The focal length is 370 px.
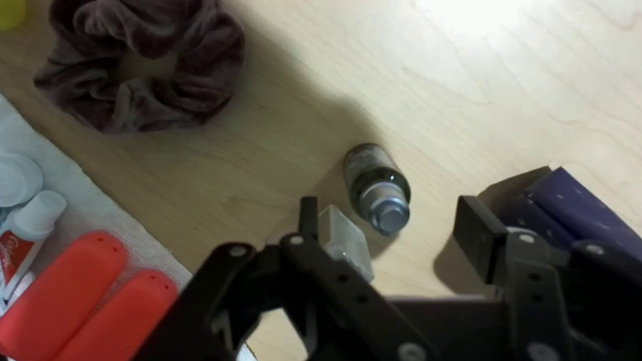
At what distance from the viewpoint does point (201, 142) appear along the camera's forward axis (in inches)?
8.57

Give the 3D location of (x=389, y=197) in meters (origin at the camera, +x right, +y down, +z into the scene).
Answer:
(0.028, 0.006, 0.154)

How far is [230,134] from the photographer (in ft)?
0.710

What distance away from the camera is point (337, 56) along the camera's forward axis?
8.01 inches

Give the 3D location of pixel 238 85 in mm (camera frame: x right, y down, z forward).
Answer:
(-47, -54, 208)

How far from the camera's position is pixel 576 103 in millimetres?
213

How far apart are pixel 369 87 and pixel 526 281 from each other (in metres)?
0.142

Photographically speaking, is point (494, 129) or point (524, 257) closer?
point (524, 257)

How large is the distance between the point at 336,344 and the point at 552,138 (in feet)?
0.659

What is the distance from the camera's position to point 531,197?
0.198m

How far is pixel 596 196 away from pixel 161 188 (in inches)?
10.67

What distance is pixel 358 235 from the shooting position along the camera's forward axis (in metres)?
0.222

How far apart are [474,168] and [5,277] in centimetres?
30.1

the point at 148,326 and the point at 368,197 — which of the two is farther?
the point at 148,326

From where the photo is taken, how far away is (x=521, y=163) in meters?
0.224

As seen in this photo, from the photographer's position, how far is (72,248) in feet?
0.724

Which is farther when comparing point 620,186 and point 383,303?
point 620,186

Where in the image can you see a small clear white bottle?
(351, 245)
